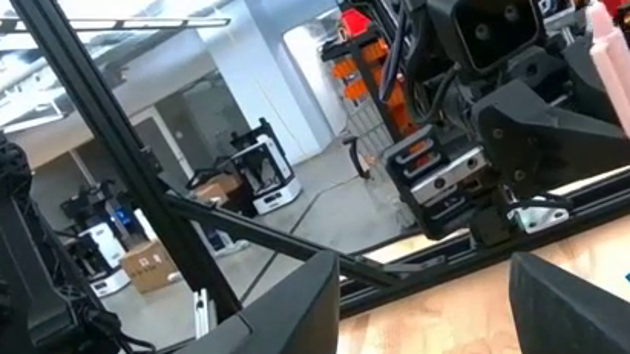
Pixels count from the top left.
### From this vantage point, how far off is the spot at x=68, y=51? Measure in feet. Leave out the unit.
2

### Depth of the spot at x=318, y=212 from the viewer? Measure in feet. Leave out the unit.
15

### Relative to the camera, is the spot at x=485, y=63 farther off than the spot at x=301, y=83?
Nope

